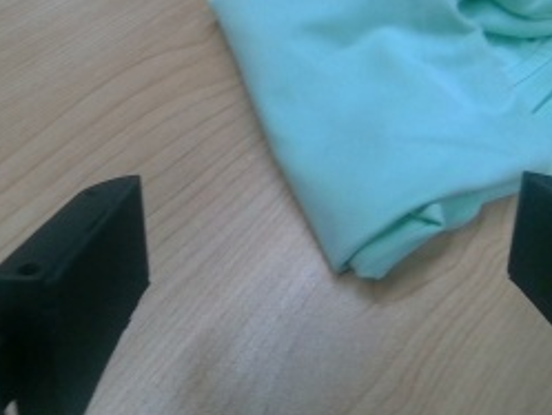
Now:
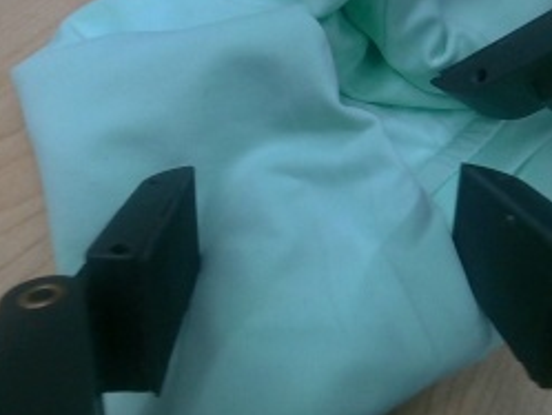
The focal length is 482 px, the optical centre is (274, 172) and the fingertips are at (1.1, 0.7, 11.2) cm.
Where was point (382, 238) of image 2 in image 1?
[480, 102]
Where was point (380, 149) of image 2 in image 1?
[481, 46]
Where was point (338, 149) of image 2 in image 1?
[452, 45]
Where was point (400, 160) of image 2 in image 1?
[494, 55]
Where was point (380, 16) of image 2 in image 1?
out of view
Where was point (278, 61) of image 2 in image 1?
out of view
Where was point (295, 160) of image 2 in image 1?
[422, 51]
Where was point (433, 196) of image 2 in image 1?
[511, 83]
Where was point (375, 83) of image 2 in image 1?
[473, 12]
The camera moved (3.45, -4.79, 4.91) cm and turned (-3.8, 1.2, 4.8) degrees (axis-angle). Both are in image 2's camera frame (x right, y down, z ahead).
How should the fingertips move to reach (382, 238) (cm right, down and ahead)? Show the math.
In image 1: (480, 102)
Lens distortion: small
Without the rotation = (480, 102) rotated by (3.8, -1.2, -4.8) degrees = (463, 53)
Disparity in y = 53 - 238 = -185 px
Pixels from centre = 53 - 172 = -119 px
Depth = (focal length * move down - pixels from centre * move ahead) / disparity = (482 * (-4.79) - (-119) * 4.91) / (-185) = (-2308.78 - (-584.29)) / (-185) = -1724.49 / (-185) = 9.3 cm
Right of the camera = (x - centre x) * depth / focal length = (382 - 274) * 9.3 / 482 = 2.1 cm
Down from the camera = (y - centre y) * depth / focal length = (238 - 172) * 9.3 / 482 = 1.3 cm
Offset = (right, down, depth) - fingertips = (2.1, 1.3, 9.3) - (1.1, 0.7, 11.2) = (1.0, 0.6, -1.9) cm
Would closing now pinch that exact spot? yes
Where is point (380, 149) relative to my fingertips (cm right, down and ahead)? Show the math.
In image 1: (481, 46)
Lens distortion: small
Without the rotation = (481, 46) rotated by (3.8, -1.2, -4.8) degrees = (461, -4)
Disparity in y = -4 - 149 = -153 px
Pixels from centre = -4 - 172 = -176 px
Depth = (focal length * move down - pixels from centre * move ahead) / disparity = (482 * (-4.79) - (-176) * 4.91) / (-153) = (-2308.78 - (-864.16)) / (-153) = -1444.62 / (-153) = 9.4 cm
Right of the camera = (x - centre x) * depth / focal length = (380 - 274) * 9.4 / 482 = 2.1 cm
Down from the camera = (y - centre y) * depth / focal length = (149 - 172) * 9.4 / 482 = -0.4 cm
Offset = (right, down, depth) - fingertips = (2.1, -0.4, 9.4) - (1.1, 0.7, 11.2) = (1.0, -1.1, -1.8) cm
Would closing now pinch that exact spot? maybe
